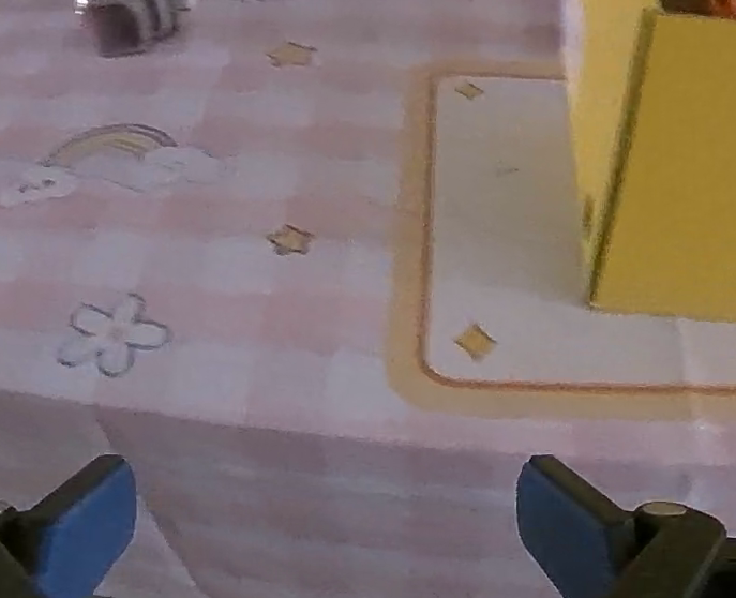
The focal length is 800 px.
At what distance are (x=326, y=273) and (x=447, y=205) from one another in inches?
2.42

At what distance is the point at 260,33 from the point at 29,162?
0.151 metres

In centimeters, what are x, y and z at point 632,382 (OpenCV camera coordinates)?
(9.1, 2.9, 26.4)

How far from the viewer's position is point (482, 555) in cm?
27.9

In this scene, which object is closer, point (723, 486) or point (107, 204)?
point (723, 486)

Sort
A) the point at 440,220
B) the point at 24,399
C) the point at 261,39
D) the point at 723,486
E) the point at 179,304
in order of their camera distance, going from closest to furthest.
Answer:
the point at 723,486 < the point at 24,399 < the point at 179,304 < the point at 440,220 < the point at 261,39

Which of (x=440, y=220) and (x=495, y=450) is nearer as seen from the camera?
(x=495, y=450)

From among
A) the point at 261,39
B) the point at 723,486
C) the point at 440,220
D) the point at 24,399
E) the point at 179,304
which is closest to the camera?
the point at 723,486

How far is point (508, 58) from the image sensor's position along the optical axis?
1.336 ft

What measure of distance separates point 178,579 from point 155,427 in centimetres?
9.4

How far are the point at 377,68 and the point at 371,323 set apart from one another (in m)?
0.172

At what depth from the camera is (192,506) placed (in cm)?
28.7

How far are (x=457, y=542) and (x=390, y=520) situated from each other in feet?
0.086

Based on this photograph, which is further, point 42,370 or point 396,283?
point 396,283

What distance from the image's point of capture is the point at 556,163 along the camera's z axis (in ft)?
1.130

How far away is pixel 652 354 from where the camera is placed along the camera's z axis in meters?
0.272

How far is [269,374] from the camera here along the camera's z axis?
0.271 m

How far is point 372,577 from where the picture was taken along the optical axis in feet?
0.970

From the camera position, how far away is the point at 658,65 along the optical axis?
8.25 inches

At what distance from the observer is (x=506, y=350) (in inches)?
10.86

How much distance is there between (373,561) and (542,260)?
0.428 ft

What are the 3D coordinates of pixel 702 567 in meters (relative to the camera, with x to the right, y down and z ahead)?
(0.037, 0.030, 0.079)

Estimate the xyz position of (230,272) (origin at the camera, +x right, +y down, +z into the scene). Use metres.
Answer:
(-0.052, -0.010, 0.304)
